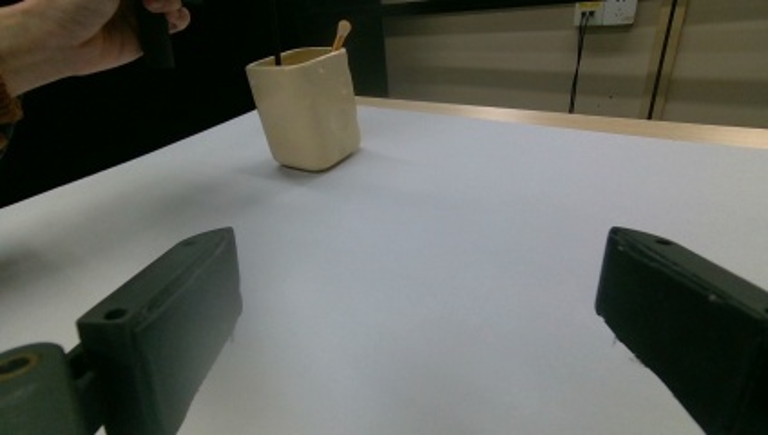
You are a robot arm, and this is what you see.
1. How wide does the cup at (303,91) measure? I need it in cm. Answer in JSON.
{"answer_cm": 9.7}
